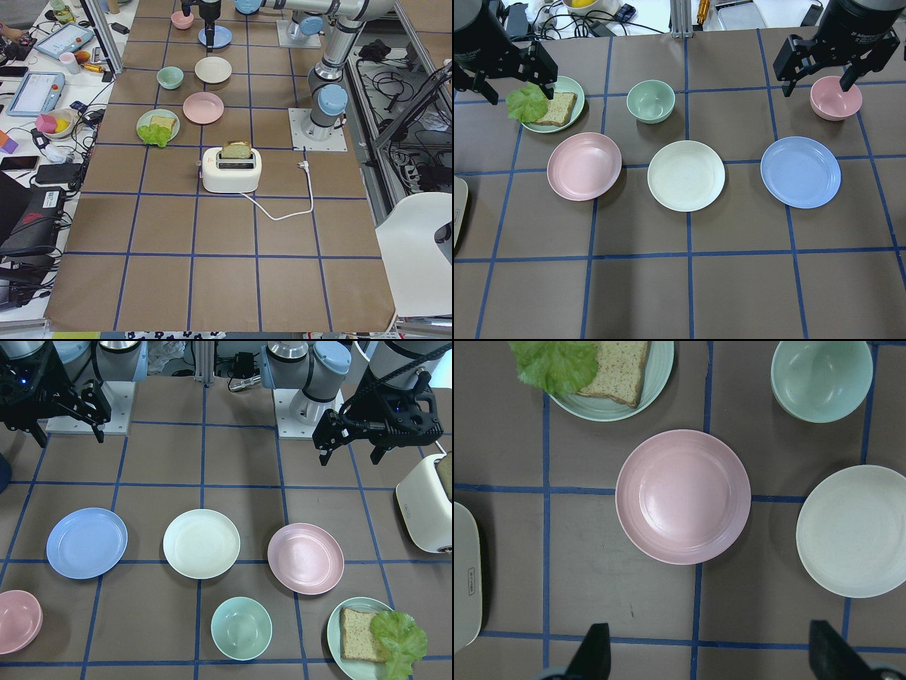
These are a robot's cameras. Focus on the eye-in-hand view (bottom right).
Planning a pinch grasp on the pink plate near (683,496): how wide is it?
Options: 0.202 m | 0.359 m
0.202 m
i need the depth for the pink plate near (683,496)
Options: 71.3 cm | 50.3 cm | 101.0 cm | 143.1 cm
50.3 cm
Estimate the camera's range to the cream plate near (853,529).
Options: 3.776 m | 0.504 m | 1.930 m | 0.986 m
0.504 m
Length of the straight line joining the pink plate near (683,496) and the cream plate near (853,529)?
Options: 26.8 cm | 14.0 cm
26.8 cm
